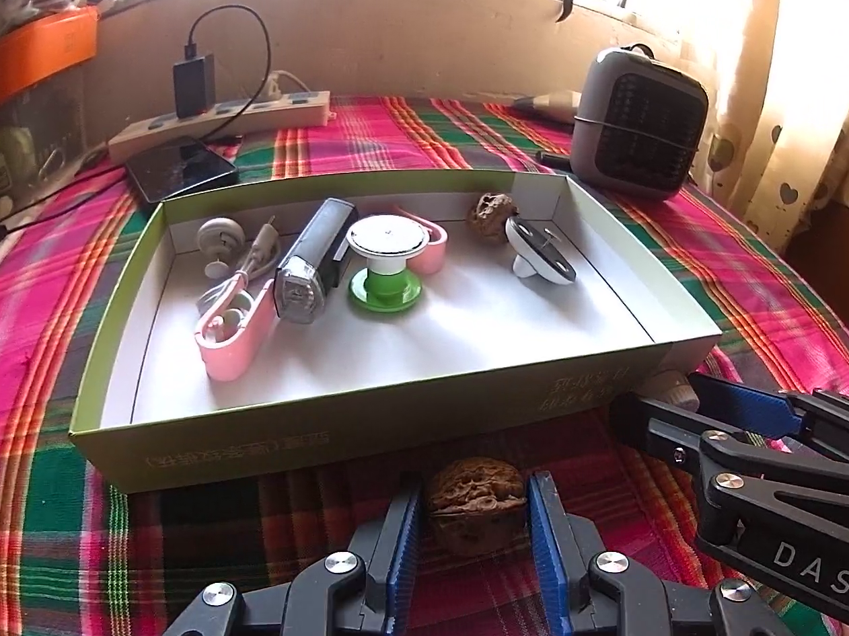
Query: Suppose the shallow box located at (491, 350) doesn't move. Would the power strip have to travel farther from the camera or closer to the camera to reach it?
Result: closer
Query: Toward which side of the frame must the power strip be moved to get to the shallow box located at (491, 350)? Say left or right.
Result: right
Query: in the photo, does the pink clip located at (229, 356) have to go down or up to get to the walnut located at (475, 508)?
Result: down
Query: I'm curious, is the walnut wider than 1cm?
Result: yes
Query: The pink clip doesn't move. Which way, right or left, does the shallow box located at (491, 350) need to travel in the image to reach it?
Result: left
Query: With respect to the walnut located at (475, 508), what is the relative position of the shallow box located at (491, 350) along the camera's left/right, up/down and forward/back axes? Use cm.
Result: right by 0.7, up by 4.6, forward by 6.7
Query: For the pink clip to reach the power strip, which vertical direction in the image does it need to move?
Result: up
